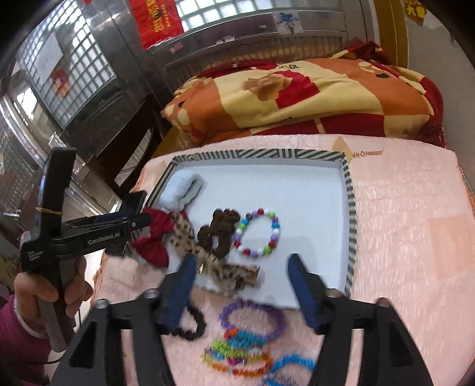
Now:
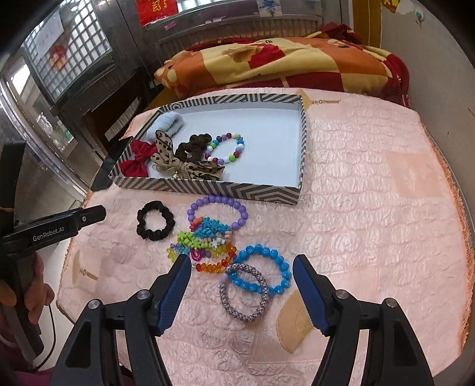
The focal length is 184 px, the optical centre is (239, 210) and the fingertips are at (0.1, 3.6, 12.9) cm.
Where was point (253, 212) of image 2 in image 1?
[291, 321]
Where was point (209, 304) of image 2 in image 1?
out of view
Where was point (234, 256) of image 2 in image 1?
[270, 367]
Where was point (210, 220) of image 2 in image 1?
[246, 333]
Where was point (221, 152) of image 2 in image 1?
[254, 239]
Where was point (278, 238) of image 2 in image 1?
[314, 347]
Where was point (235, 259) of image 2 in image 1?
[271, 370]
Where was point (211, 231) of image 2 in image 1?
[247, 343]
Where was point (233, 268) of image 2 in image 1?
[269, 377]
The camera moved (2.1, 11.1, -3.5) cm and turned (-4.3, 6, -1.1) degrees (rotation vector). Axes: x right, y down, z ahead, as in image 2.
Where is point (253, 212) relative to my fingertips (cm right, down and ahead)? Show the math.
In image 1: (291, 321)
Lens distortion: too large to triangulate
Depth by eye ≈ 22.5 cm
Right of the camera = (x − centre x) × depth ÷ focal length = (253 − 239) × 22.5 ÷ 184 = 1.7 cm
Down from the camera = (y − centre y) × depth ÷ focal length = (212 − 210) × 22.5 ÷ 184 = 0.2 cm
From the fingertips = (right, down, depth) − fingertips = (1.7, 0.2, 22.5) − (0.1, 3.6, 12.9) = (1.6, -3.4, 9.6) cm
Would the fingertips close on that exact spot? no
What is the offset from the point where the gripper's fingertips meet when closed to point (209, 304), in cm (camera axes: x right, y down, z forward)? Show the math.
In image 1: out of view, so can't triangulate
Depth by eye ≈ 18.0 cm
Right of the camera ≈ -3.2 cm
Down from the camera ≈ 10.2 cm
From the fingertips = (right, down, depth) − fingertips = (-3.2, 10.2, 18.0) − (0.1, 3.6, 12.9) = (-3.3, 6.6, 5.1) cm
Would the fingertips close on that exact spot? no
